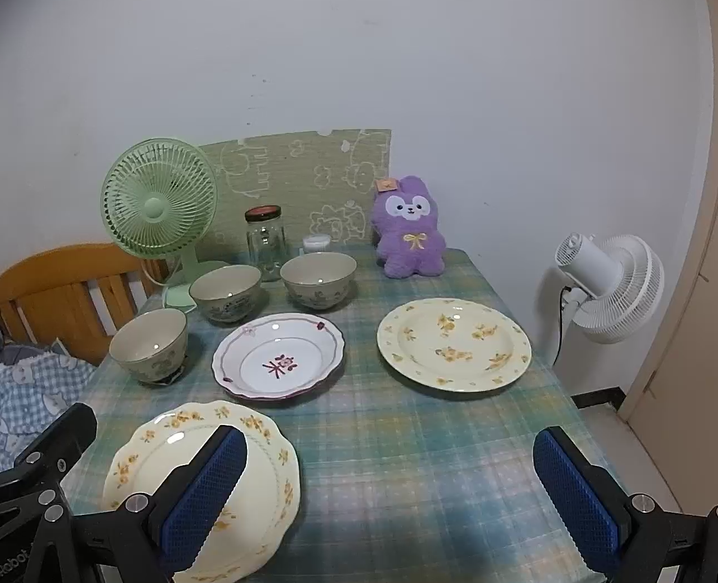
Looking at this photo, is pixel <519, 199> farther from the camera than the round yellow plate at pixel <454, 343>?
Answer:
Yes.
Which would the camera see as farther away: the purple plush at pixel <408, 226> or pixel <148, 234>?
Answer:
The purple plush at pixel <408, 226>.
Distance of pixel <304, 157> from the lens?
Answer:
0.699m.
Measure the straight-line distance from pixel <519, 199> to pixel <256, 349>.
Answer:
0.682m.
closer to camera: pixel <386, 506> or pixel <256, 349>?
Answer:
Pixel <386, 506>.
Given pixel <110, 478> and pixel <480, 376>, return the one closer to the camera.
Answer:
Pixel <110, 478>.
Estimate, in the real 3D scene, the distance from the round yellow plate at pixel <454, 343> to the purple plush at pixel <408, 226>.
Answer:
0.275m.
